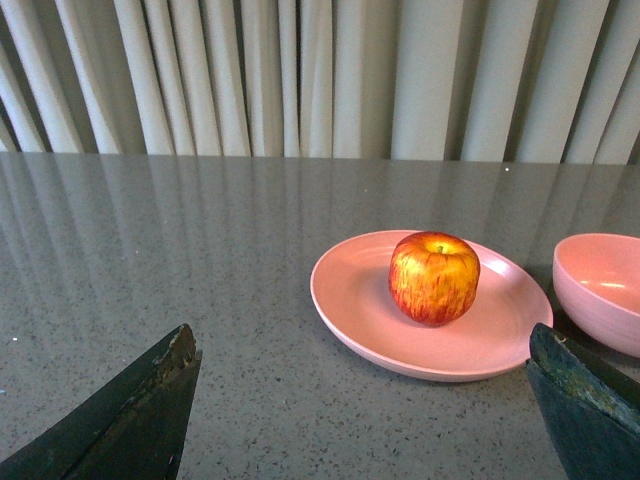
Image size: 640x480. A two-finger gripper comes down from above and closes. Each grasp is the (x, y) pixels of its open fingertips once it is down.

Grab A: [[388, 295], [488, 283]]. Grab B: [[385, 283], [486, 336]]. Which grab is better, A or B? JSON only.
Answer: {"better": "A", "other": "slips"}

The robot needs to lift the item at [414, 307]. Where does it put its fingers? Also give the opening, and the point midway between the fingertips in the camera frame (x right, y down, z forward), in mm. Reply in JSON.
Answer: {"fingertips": [[376, 270], [490, 291]], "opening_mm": 89, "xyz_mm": [90, 28, 319]}

